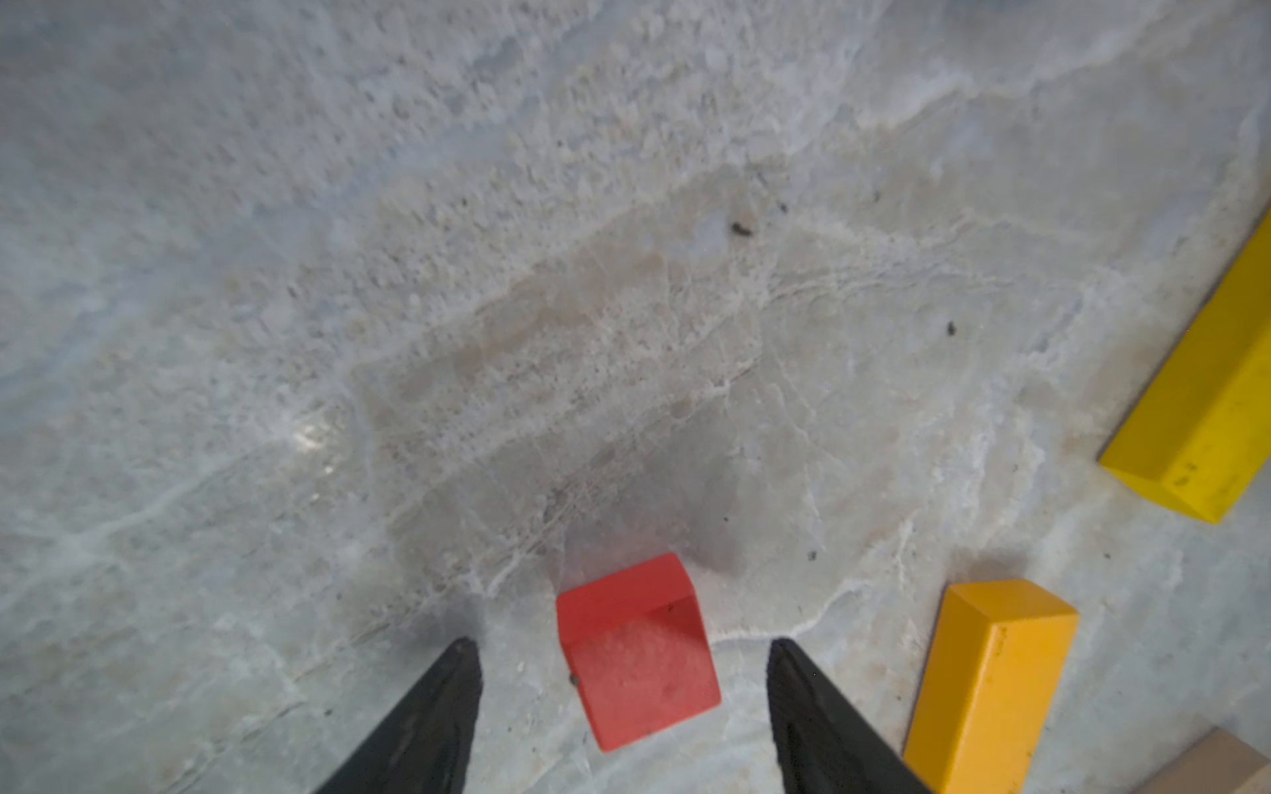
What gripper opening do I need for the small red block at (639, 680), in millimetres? Approximately 29 mm.
